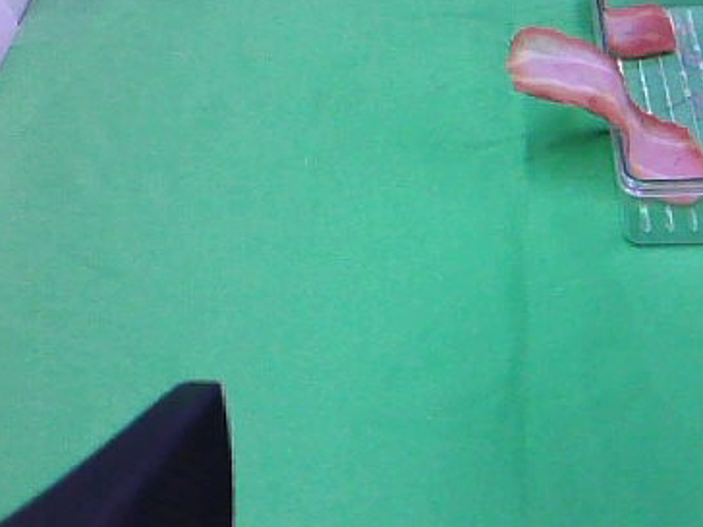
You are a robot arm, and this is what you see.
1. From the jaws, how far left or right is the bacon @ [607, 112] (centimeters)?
Roughly 6.5 centimeters right for the bacon @ [607, 112].
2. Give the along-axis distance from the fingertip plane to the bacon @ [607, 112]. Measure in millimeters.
About 301 millimeters.
